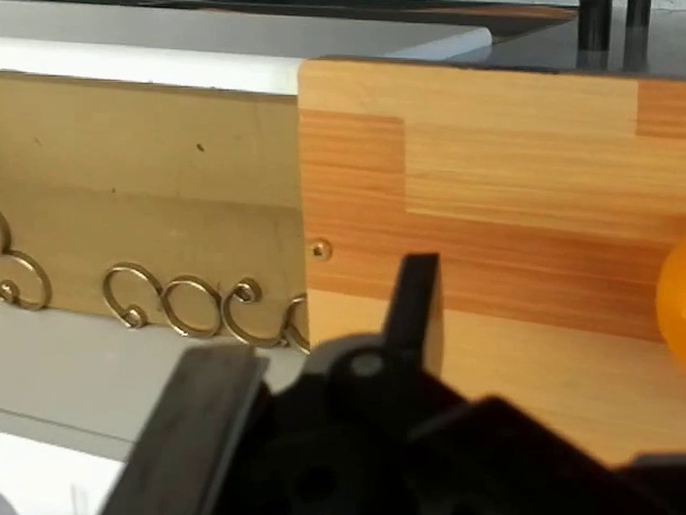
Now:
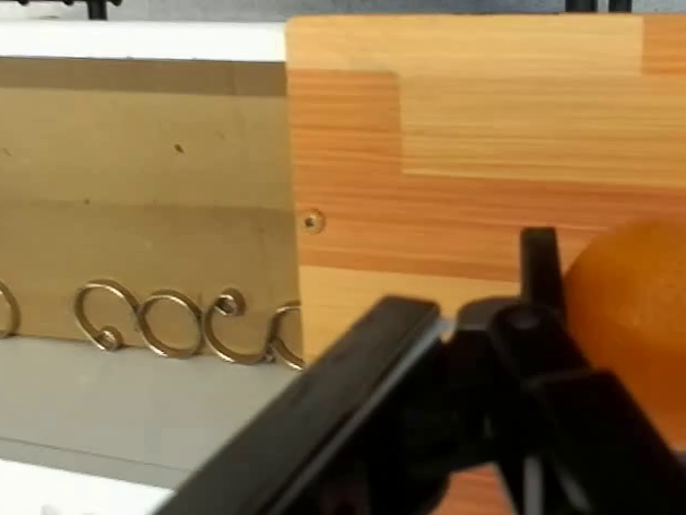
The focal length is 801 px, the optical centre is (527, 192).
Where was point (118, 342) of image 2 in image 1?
[142, 320]
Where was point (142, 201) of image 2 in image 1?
[165, 194]
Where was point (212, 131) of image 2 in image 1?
[231, 133]
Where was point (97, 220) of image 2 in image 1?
[124, 209]
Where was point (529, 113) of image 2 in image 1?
[525, 164]
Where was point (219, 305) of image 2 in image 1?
[237, 293]
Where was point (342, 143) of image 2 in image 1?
[348, 180]
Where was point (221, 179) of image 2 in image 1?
[239, 178]
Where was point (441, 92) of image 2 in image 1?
[442, 139]
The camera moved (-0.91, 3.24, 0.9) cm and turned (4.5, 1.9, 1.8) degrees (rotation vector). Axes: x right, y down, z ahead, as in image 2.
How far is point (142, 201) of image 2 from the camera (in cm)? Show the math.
In image 1: (165, 194)
Lens distortion: small
Without the rotation = (165, 194) rotated by (-4.5, -1.9, -1.8) degrees = (132, 270)
Shift in y = 270 - 201 = 69 px
Pixels from centre = 270 - 192 = 78 px
Depth = (focal length · move down - pixels from centre · move ahead) / shift = (801 · 3.24 - 78 · 0.9) / 69 = (2595.24 - 70.2) / 69 = 2525.04 / 69 = 36.6 cm
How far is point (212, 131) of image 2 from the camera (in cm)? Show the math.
In image 1: (231, 133)
Lens distortion: small
Without the rotation = (231, 133) rotated by (-4.5, -1.9, -1.8) degrees = (200, 205)
Shift in y = 205 - 131 = 74 px
Pixels from centre = 205 - 192 = 13 px
Depth = (focal length · move down - pixels from centre · move ahead) / shift = (801 · 3.24 - 13 · 0.9) / 74 = (2595.24 - 11.7) / 74 = 2583.54 / 74 = 34.9 cm
